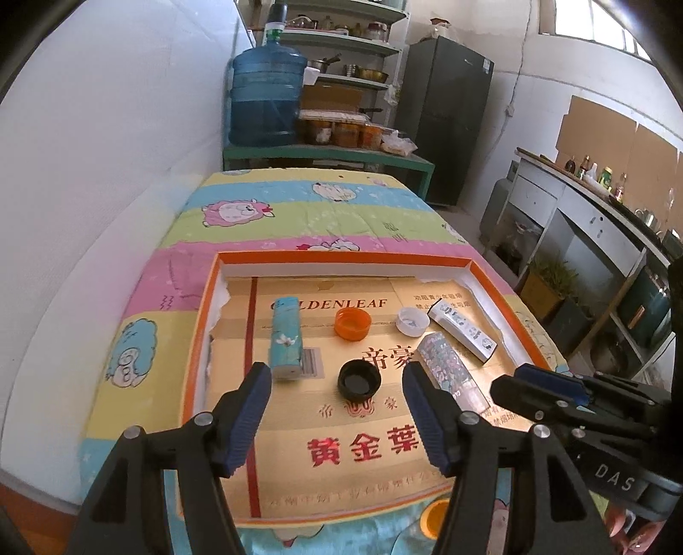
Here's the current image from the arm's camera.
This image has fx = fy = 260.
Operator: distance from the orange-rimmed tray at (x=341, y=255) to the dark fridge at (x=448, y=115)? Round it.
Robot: approximately 2.01 metres
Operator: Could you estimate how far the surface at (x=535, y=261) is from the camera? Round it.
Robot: approximately 1.07 metres
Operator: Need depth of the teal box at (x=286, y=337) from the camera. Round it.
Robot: approximately 0.19 metres
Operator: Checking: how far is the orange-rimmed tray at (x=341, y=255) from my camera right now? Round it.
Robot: approximately 0.27 metres
